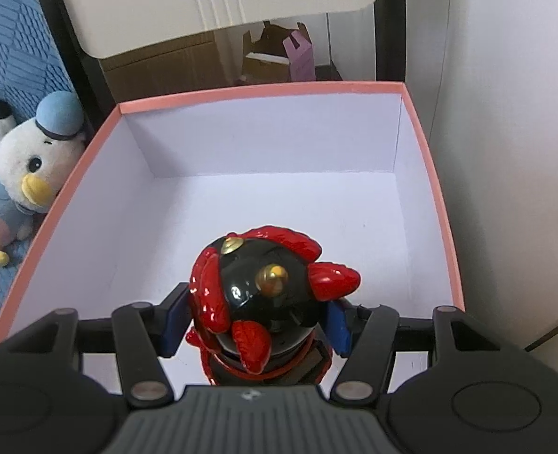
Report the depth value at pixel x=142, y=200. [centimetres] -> about 36.0 centimetres
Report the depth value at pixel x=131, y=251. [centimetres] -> about 32.6 centimetres
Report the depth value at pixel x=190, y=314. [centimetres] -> about 11.7 centimetres
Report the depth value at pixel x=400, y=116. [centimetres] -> about 30.0 centimetres
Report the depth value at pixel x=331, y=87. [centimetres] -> about 29.4 centimetres
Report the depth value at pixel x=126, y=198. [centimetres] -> about 33.7 centimetres
